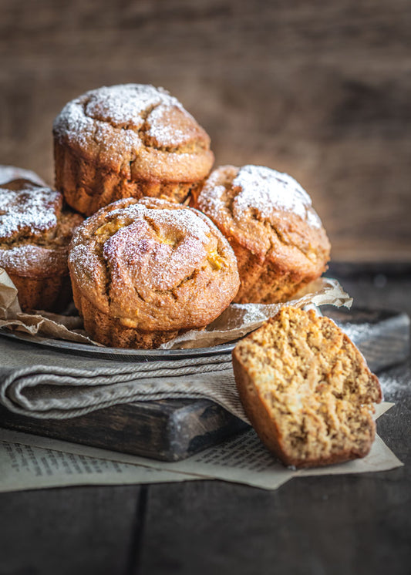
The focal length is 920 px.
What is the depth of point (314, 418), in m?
0.353
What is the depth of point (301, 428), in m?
0.353
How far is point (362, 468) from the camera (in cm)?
35.9
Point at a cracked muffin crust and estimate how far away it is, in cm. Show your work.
Location: (149, 273)
Edges: (72, 280), (235, 263)
Apparent size = sqrt((235 - 72)^2 + (280 - 263)^2) = 164 px
True size ≈ 7.2 cm
Distance from the camera = focal length * true size / apparent size = 920 * 7.2 / 164 = 40.4 cm
